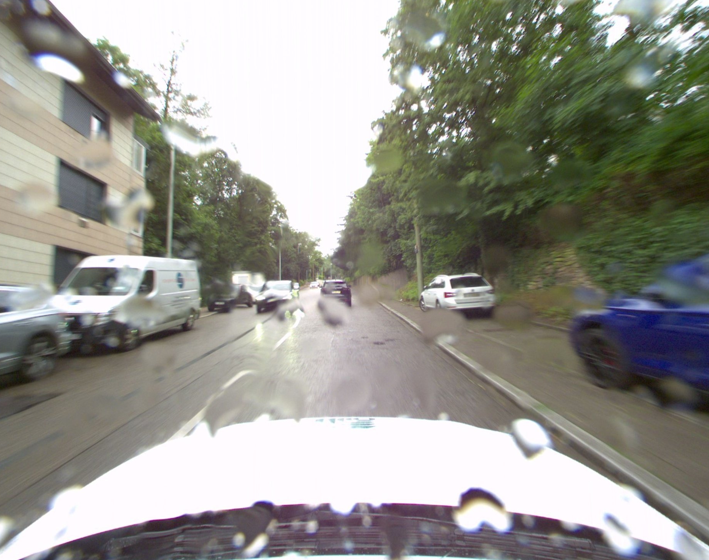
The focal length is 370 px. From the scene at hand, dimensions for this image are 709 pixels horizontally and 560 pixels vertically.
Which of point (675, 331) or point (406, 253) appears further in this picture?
point (406, 253)

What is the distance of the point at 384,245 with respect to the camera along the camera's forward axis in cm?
3806

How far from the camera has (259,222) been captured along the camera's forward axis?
5437 cm

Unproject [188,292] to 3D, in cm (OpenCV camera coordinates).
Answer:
(-563, 42, 1226)

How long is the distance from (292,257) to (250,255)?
1424cm

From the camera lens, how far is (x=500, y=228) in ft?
51.6

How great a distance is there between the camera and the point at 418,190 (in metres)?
14.0

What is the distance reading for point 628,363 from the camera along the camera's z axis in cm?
430

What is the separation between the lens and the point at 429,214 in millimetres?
15932

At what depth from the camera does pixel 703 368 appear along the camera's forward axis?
346cm

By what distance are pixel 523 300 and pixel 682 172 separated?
226 inches

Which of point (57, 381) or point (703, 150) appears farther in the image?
point (703, 150)

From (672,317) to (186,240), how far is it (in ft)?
71.0

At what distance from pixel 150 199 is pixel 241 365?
16.0 metres

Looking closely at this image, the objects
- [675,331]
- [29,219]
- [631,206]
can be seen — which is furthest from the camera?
[29,219]

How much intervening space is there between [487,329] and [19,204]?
12.8m

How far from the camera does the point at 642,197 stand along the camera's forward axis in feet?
28.4

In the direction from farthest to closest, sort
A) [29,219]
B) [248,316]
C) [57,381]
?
[248,316], [29,219], [57,381]

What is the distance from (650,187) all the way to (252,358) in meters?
8.95

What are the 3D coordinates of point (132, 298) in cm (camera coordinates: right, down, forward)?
(-553, 45, 900)

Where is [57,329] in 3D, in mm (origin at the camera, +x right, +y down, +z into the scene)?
(-5451, 892, 6590)

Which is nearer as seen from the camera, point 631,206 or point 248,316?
point 631,206

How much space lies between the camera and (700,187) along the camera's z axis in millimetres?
7417
